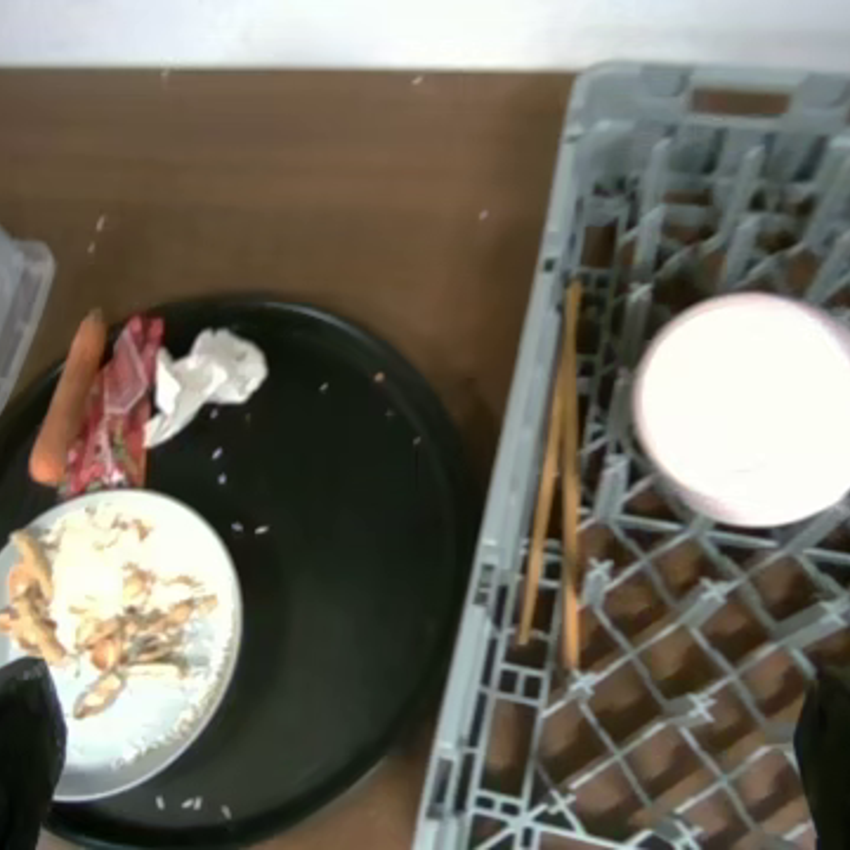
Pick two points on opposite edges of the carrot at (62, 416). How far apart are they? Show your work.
Physical span ~ 12.9 cm
Edge pixels: (41, 483), (97, 310)
Span in the image = sqrt((97 - 41)**2 + (483 - 310)**2) = 182 px
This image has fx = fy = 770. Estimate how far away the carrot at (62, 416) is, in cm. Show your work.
Distance = focal length * physical span / span in the image = 770 * 12.9 / 182 = 54.6 cm
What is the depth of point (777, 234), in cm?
52.5
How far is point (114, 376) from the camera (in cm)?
54.1
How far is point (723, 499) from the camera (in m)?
0.37
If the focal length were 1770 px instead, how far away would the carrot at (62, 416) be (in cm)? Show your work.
Distance = focal length * physical span / span in the image = 1770 * 12.9 / 182 = 125.5 cm
